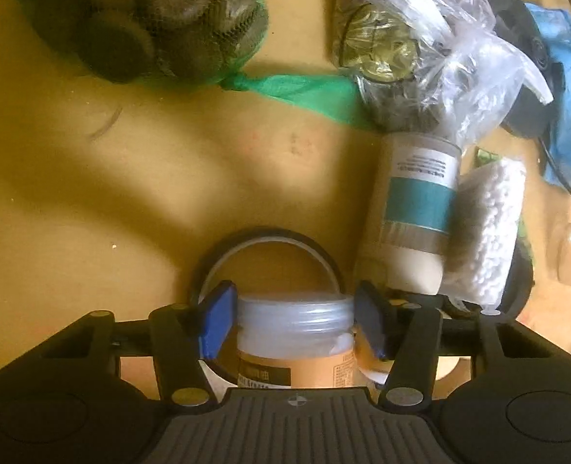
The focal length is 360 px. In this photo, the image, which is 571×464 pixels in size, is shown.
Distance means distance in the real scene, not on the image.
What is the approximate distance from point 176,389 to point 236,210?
0.389 ft

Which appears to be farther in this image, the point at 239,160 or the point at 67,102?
the point at 239,160

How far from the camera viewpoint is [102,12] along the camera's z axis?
0.10 m

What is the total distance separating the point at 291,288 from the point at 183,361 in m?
0.12

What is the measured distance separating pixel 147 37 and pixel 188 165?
0.208 feet

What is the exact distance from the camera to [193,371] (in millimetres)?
72

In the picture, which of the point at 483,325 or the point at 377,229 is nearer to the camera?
the point at 483,325

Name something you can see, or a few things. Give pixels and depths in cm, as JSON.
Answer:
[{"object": "teal-banded bottle", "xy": [416, 213], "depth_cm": 16.5}, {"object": "plastic bag", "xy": [421, 38], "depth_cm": 15.9}, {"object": "tape roll", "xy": [266, 252], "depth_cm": 18.5}, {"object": "small orange-labelled jar", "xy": [295, 345], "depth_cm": 13.3}]

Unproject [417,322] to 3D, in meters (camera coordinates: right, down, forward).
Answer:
(0.035, 0.025, 0.092)

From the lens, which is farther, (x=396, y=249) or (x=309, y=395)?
(x=396, y=249)

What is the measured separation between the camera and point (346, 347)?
13.9 centimetres

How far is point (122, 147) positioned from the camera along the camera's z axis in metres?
0.15

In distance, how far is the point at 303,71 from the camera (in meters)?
0.18

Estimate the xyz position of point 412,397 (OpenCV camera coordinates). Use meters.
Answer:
(0.024, 0.032, 0.061)

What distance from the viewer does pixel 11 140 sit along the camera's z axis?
0.412ft

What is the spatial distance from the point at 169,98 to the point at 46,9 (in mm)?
73

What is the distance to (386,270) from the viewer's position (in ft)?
0.55

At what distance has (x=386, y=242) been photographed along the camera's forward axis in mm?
168
